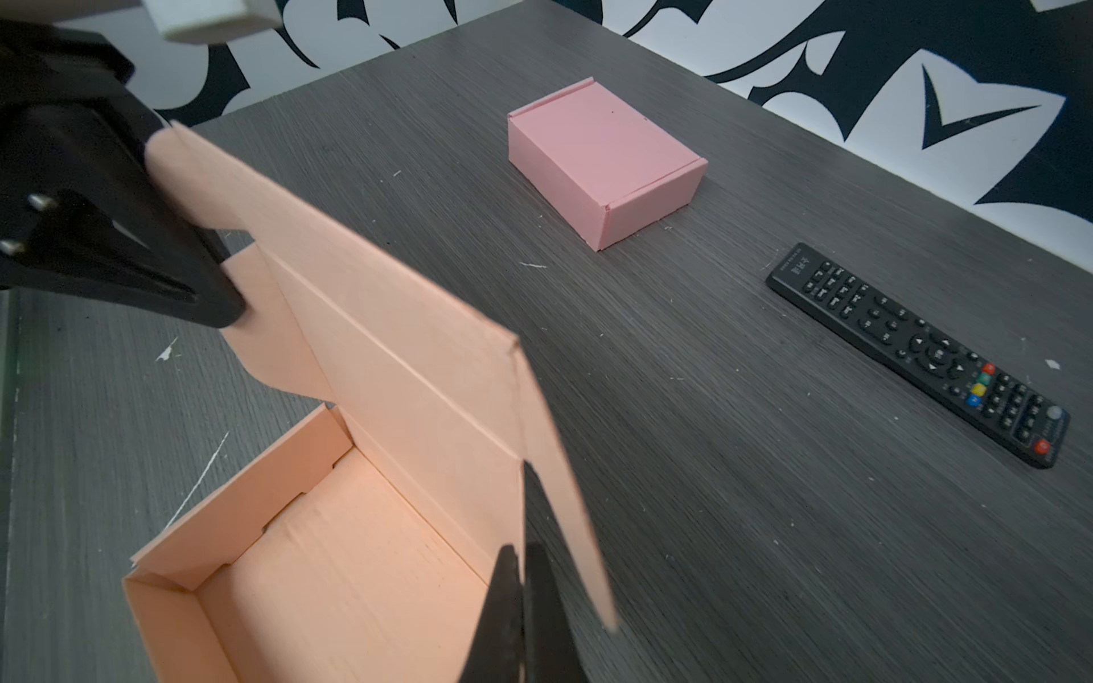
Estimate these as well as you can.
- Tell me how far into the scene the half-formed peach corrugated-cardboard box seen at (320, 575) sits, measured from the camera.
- 8.3 inches
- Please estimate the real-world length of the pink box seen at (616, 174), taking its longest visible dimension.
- 6.3 inches
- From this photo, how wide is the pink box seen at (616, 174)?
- 4.4 inches
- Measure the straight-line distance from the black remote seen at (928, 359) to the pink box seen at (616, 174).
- 9.4 inches
